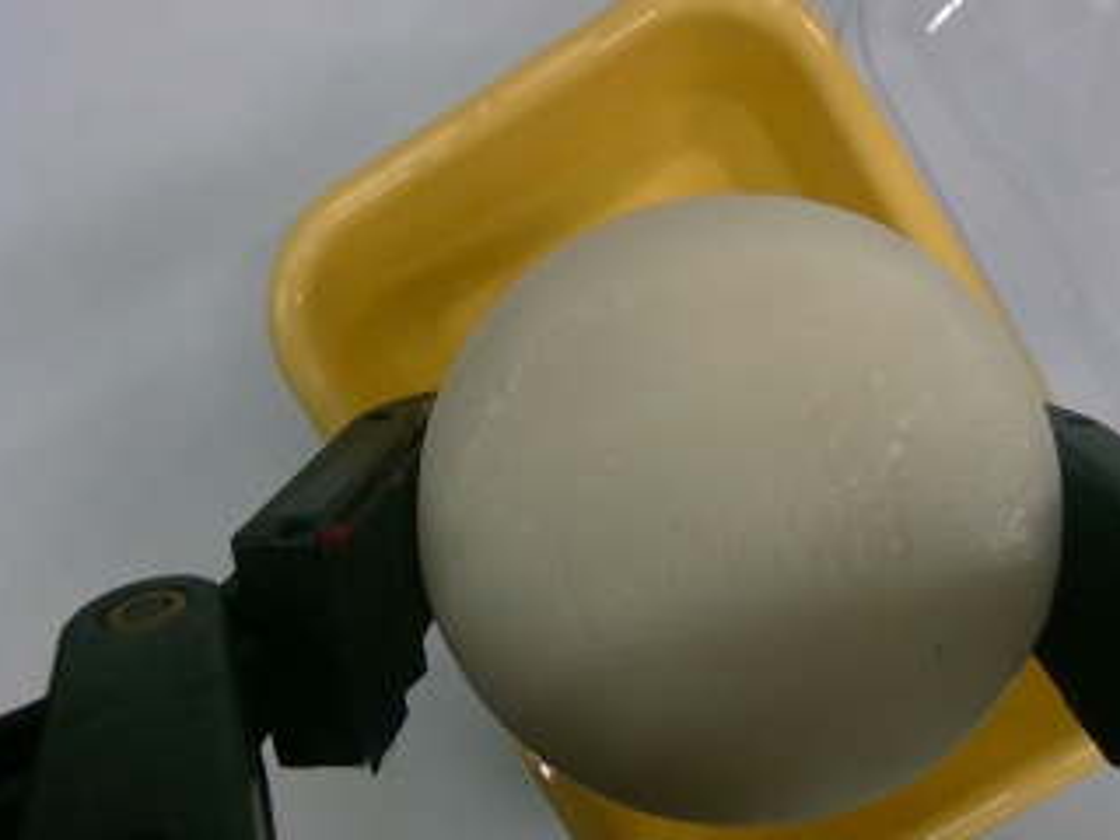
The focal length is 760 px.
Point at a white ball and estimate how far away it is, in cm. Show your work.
Position in the image: (743, 474)
Opposite edges: (421, 509), (1058, 509)
Size in pixels = 1058 − 421 = 637 px
Actual size ≈ 6.3 cm
Depth = focal length × actual size / size in pixels = 760 × 6.3 / 637 = 7.5 cm
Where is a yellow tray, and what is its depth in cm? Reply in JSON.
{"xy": [694, 96], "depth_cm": 12.3}
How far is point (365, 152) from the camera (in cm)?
14.5
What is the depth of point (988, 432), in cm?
7.1
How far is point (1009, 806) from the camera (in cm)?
11.2
